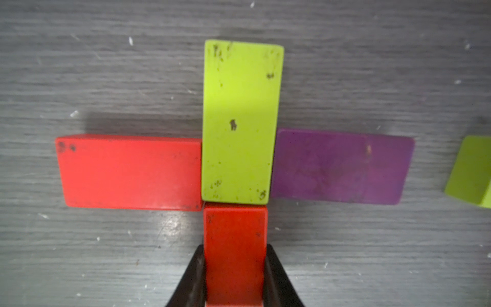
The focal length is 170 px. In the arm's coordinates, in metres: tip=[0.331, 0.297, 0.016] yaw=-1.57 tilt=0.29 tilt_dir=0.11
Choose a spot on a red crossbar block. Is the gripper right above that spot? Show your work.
Red crossbar block: pixel (120, 172)
Going straight down, the gripper lands at: (237, 252)
Gap right in the image ≈ -0.050 m
Gap up in the image ≈ 0.046 m
Image right, in the arm's axes = (cos(yaw), sin(yaw)) = (cos(-1.57), sin(-1.57)) = (0.001, -1.000)
Image up, in the arm's axes = (-sin(yaw), cos(yaw)) = (1.000, 0.001)
Move = gap right · image right + gap up · image up = -0.050 · (0.001, -1.000) + 0.046 · (1.000, 0.001) = (0.046, 0.050) m
New position = tip + move = (0.331, 0.297) + (0.046, 0.050) = (0.377, 0.347) m
Distance to move = √(0.046² + 0.050²) = 0.068 m
Lined up (within 0.02 m)? 0.068 ≥ 0.02, so no
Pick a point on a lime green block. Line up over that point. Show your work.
Lime green block: pixel (243, 66)
Going straight down, the gripper lands at: (237, 252)
Gap right in the image ≈ 0.002 m
Gap up in the image ≈ 0.085 m
Image right, in the arm's axes = (cos(yaw), sin(yaw)) = (cos(-1.57), sin(-1.57)) = (0.001, -1.000)
Image up, in the arm's axes = (-sin(yaw), cos(yaw)) = (1.000, 0.001)
Move = gap right · image right + gap up · image up = 0.002 · (0.001, -1.000) + 0.085 · (1.000, 0.001) = (0.085, -0.002) m
New position = tip + move = (0.331, 0.297) + (0.085, -0.002) = (0.416, 0.295) m
Distance to move = √(0.085² + (-0.002)²) = 0.085 m
Lined up before the move (within 0.02 m)? 0.085 ≥ 0.02, so no
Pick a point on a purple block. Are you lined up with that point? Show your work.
Purple block: pixel (333, 166)
Going straight down, the gripper lands at: (237, 252)
Gap right in the image ≈ 0.041 m
Gap up in the image ≈ 0.049 m
Image right, in the arm's axes = (cos(yaw), sin(yaw)) = (cos(-1.57), sin(-1.57)) = (0.001, -1.000)
Image up, in the arm's axes = (-sin(yaw), cos(yaw)) = (1.000, 0.001)
Move = gap right · image right + gap up · image up = 0.041 · (0.001, -1.000) + 0.049 · (1.000, 0.001) = (0.049, -0.041) m
New position = tip + move = (0.331, 0.297) + (0.049, -0.041) = (0.380, 0.256) m
Distance to move = √(0.049² + (-0.041)²) = 0.064 m
Lined up (within 0.02 m)? 0.064 ≥ 0.02, so no
